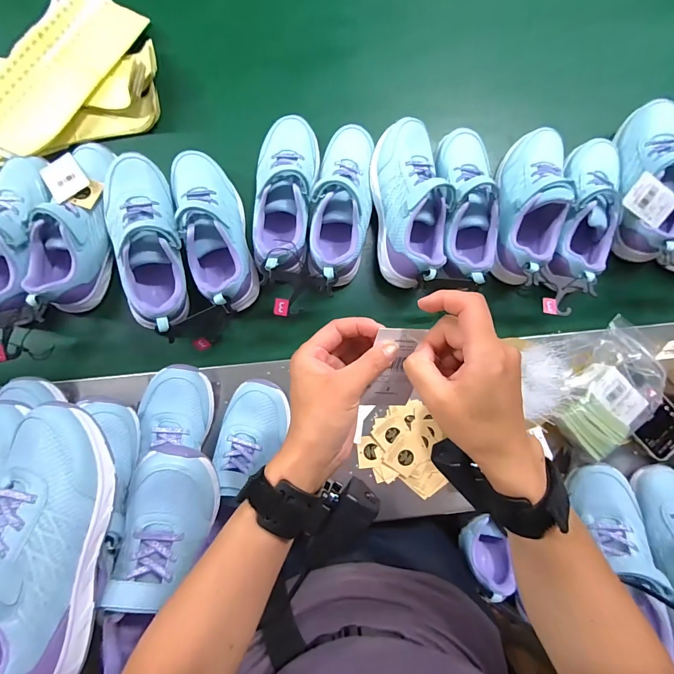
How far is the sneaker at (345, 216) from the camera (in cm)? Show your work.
Edge pixels: (346, 125), (336, 286)
True span across the view ≈ 23.3 cm
Span in the image = √((346 − 336)² + (286 − 125)²) = 161 px
Focal length ≈ 360 px
Depth = focal length × true span / span in the image = 360 × 23.3 / 161 = 52.1 cm
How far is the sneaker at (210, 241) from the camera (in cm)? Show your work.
Edge pixels: (195, 150), (230, 310)
True span across the view ≈ 23.0 cm
Span in the image = √((230 − 195)² + (310 − 150)²) = 164 px
Depth = focal length × true span / span in the image = 360 × 23.0 / 164 = 50.5 cm
